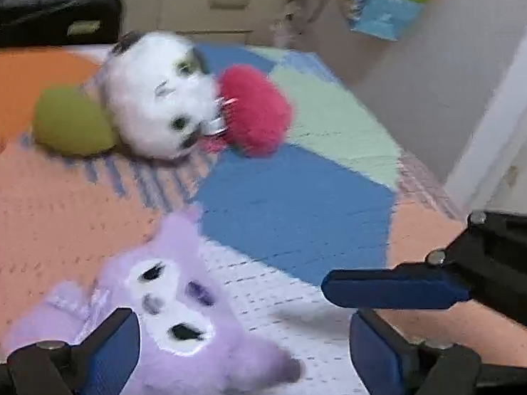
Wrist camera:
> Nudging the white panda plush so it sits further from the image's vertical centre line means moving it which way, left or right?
Left
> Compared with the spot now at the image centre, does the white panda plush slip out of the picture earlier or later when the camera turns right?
Earlier
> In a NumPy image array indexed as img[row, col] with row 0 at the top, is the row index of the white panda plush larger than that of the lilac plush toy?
No
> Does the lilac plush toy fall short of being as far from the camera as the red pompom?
Yes
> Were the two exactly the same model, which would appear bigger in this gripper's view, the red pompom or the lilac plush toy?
The lilac plush toy
